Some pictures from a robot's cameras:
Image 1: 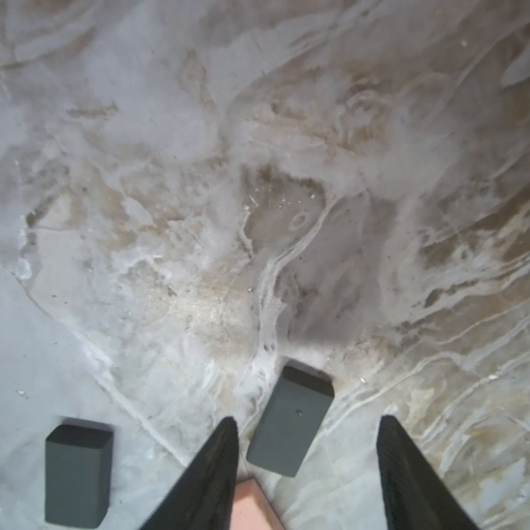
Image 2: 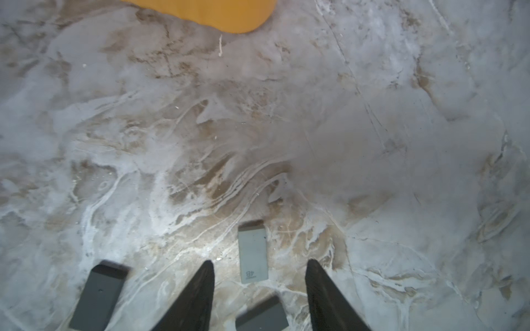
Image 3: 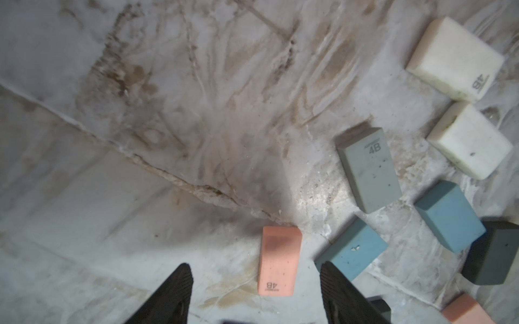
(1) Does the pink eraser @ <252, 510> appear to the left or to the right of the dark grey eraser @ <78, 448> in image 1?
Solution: right
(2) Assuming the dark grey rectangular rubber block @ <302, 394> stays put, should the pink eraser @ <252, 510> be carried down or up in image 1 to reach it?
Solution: up
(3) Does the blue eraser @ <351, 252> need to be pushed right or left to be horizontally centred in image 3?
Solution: left
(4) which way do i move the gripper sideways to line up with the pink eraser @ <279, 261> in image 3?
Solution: right
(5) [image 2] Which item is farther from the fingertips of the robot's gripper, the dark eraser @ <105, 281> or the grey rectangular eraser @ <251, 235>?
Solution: dark eraser
